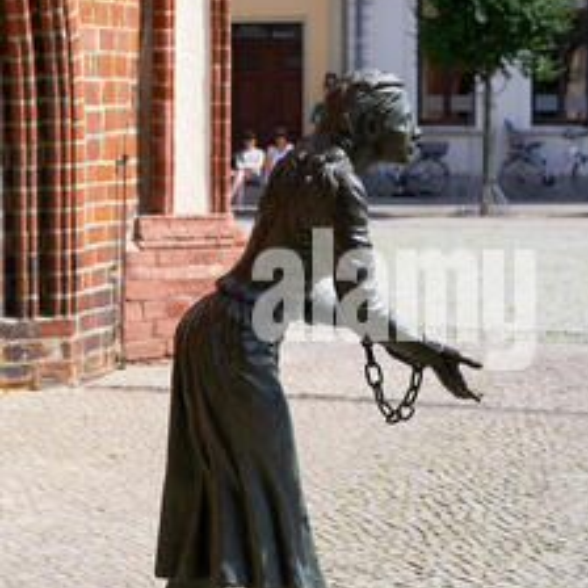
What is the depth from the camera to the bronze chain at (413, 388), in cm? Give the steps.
Edges: (364, 339), (408, 421)
Actual size parallel to the image plane ≈ 23.1 cm
Size in the image = sqrt((408 - 364)^2 + (421 - 339)^2) = 93 px
Focal length ≈ 2080 px
Distance from the camera = focal length * actual size / size in the image = 2080 * 23.1 / 93 = 516.6 cm
